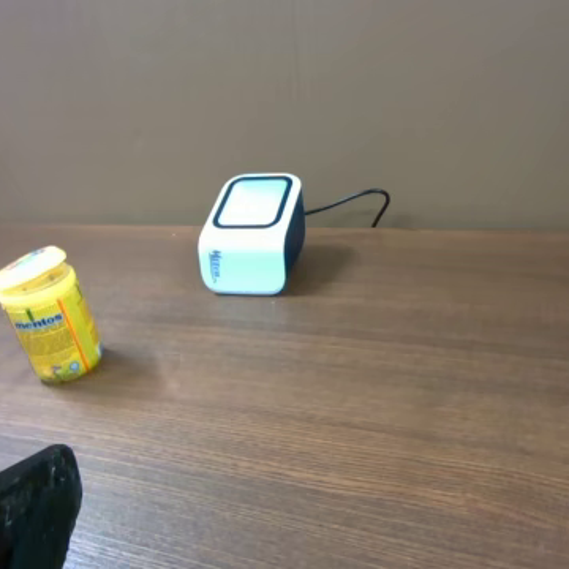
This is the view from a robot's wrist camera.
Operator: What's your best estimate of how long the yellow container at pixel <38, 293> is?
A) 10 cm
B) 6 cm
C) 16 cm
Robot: A
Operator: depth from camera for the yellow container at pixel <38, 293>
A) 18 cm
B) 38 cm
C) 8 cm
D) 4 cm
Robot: B
